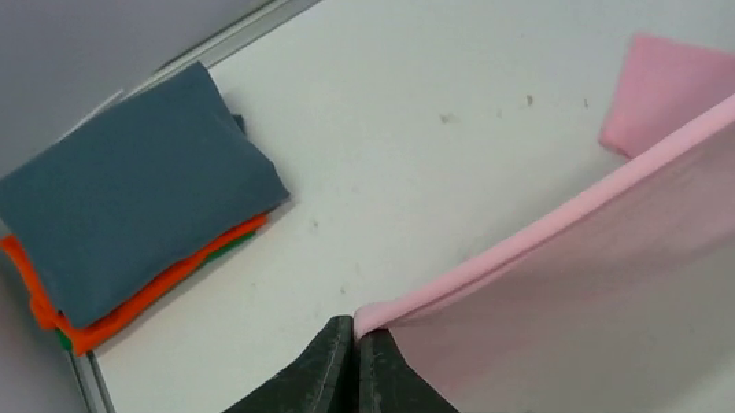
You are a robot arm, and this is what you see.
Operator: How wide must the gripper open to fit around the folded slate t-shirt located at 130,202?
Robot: The folded slate t-shirt located at 130,202: about 262mm.
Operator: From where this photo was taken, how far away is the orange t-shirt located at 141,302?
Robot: Depth: 567mm.
